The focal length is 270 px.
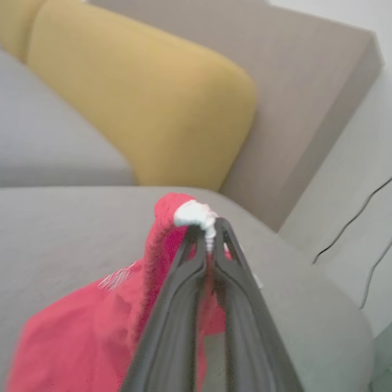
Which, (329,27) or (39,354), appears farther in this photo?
(329,27)

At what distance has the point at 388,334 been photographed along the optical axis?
2.488 ft

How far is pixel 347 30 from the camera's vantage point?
2.327ft

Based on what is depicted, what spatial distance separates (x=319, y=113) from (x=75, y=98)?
84.1cm

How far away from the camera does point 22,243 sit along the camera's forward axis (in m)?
0.278

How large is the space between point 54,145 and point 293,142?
2.127ft

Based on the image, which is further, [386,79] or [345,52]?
[386,79]

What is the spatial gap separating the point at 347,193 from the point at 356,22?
59.2cm

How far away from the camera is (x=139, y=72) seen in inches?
30.48

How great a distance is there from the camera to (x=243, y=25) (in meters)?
0.924

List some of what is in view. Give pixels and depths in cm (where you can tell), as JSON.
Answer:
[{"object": "yellow cushion", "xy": [143, 102], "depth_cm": 76.0}, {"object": "garment", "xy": [94, 332]}]

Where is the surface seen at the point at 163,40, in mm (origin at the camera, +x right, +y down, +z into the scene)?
(-90, -449, 783)

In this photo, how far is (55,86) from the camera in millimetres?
1102

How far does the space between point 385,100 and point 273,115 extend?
376mm

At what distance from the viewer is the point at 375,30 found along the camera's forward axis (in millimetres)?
857

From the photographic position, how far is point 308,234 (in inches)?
39.11

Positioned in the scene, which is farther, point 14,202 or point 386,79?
point 386,79

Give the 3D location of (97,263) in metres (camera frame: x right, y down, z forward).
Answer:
(-0.108, 0.075, 0.294)
